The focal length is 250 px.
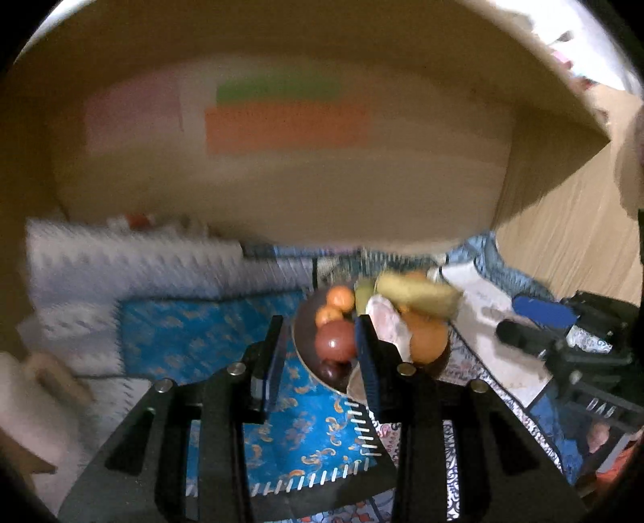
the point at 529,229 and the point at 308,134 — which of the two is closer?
the point at 308,134

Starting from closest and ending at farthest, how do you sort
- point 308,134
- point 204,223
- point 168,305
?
point 168,305, point 308,134, point 204,223

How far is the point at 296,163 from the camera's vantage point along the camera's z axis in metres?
0.296

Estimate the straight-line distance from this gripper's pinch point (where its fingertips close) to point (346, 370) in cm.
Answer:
14.4

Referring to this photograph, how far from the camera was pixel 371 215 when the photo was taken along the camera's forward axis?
0.366 meters

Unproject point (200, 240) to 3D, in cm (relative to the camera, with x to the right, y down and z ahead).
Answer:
(-12.0, -1.8, 22.3)

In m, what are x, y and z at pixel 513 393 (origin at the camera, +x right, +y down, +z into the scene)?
(0.236, 0.165, 0.202)

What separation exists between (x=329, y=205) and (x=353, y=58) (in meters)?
0.208

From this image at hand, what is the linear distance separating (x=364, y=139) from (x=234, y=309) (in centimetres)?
26.8

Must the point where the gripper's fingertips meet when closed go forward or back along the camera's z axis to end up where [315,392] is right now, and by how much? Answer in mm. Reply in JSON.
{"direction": "forward", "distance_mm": 101}

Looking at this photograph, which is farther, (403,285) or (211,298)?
(403,285)

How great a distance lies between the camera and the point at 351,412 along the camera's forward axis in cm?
21.5

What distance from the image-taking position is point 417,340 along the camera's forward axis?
0.766 ft

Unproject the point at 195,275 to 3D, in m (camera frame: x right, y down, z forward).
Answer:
(-0.120, 0.016, 0.213)

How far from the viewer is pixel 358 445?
0.602ft

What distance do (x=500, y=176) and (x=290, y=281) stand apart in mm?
445

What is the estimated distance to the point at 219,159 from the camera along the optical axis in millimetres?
266

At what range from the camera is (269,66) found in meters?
0.216

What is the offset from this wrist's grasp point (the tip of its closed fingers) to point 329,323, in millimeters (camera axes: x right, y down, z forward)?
(8, 32, 124)

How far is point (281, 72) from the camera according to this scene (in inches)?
8.81

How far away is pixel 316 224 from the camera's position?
352mm

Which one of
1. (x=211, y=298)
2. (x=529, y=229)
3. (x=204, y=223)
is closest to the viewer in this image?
(x=211, y=298)

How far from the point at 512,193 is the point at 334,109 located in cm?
37.9

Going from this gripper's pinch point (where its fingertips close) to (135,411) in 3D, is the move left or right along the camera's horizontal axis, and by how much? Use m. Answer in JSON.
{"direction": "left", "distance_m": 0.057}

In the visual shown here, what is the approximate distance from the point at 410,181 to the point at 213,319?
0.330 meters

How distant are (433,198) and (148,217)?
0.430m

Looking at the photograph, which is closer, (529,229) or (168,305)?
(168,305)
